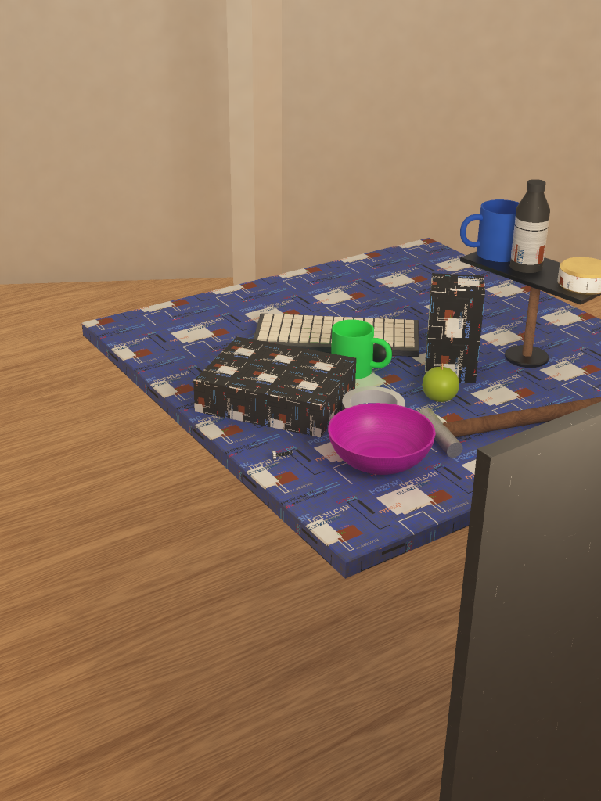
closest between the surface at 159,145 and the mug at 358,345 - The mug at 358,345
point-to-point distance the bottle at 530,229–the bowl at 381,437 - 45cm
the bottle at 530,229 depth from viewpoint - 174cm
